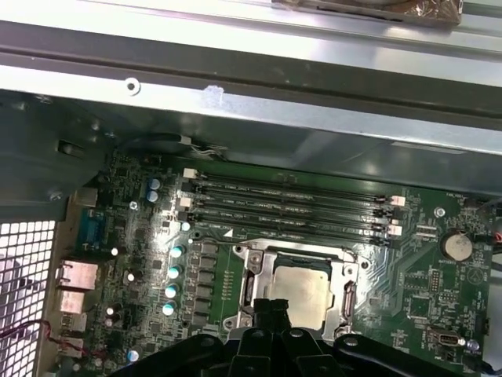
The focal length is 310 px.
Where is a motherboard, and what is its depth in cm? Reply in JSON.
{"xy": [185, 239], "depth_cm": 23.1}
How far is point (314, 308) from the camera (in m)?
0.222
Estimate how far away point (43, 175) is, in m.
0.145
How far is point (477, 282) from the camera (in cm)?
23.1
